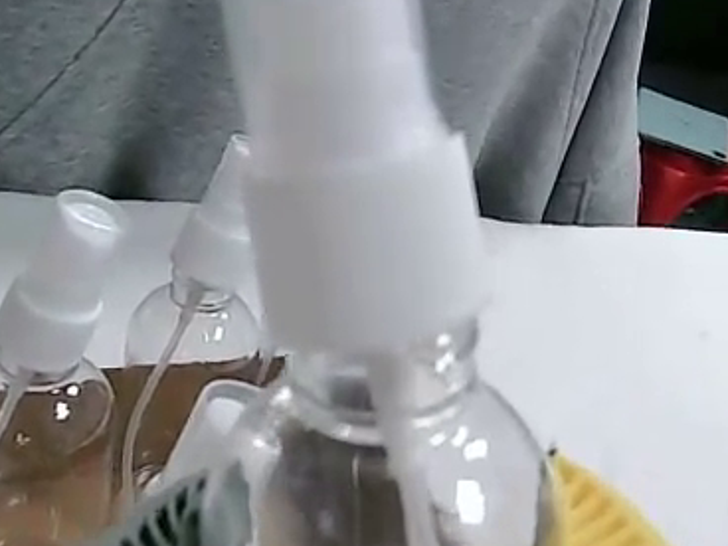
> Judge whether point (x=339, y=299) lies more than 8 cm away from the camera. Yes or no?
Yes.
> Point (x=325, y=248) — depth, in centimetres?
11.4 cm.
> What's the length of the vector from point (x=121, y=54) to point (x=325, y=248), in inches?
17.0 in.
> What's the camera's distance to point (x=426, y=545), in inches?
4.9 in.
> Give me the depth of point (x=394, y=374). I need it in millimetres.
121 mm.
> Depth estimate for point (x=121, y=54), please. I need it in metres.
0.506 m.
